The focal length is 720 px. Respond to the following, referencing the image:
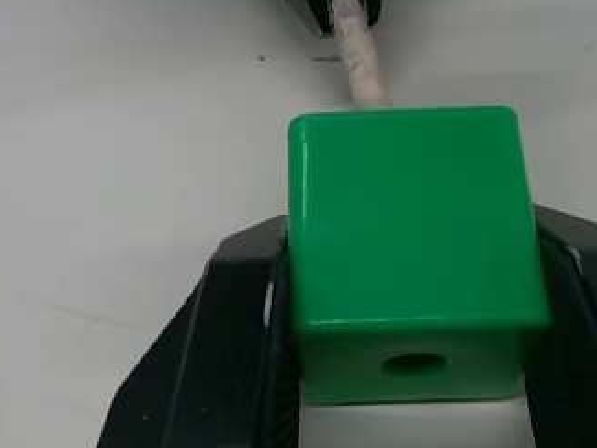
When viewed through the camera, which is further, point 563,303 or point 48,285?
point 48,285

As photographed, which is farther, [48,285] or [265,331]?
[48,285]

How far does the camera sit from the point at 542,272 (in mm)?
77

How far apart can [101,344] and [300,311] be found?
1.47 inches

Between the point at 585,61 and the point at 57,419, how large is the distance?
97 millimetres

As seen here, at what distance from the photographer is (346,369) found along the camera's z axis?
0.084 m

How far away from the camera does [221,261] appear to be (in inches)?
2.99

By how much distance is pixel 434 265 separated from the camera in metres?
0.077

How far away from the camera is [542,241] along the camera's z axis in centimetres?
7.8

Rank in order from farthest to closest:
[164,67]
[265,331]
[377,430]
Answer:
1. [164,67]
2. [377,430]
3. [265,331]

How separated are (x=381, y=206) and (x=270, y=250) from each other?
0.013 metres

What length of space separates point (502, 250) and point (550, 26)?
6.0 cm

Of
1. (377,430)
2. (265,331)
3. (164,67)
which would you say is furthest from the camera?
(164,67)

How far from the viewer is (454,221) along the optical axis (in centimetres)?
7.9

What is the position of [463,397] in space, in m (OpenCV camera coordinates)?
(0.021, 0.022, 0.092)

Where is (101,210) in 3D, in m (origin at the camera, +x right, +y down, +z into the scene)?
(-0.030, -0.002, 0.111)

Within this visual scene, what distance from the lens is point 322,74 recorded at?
11.8 cm

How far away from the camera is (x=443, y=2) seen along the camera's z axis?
12.2cm

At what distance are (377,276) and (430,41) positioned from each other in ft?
0.186

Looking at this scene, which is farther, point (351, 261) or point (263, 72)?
point (263, 72)

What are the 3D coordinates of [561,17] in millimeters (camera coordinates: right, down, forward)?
(45, -36, 120)

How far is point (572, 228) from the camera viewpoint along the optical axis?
0.080 metres
